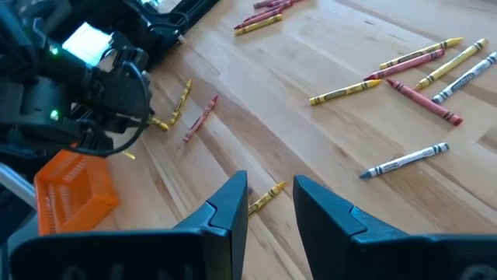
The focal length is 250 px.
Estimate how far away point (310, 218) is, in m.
0.085
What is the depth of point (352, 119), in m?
0.315
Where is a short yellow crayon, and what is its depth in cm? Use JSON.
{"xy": [449, 43], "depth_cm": 29.7}
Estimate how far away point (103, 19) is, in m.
0.438
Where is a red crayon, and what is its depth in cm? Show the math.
Location: (408, 92)
Opposite edges: (387, 80), (460, 122)
Apparent span = √((460 - 387)² + (122 - 80)²) = 84 px
Physical span ≈ 9.0 cm
Depth = focal length × physical span / apparent span = 250 × 9.0 / 84 = 26.8 cm
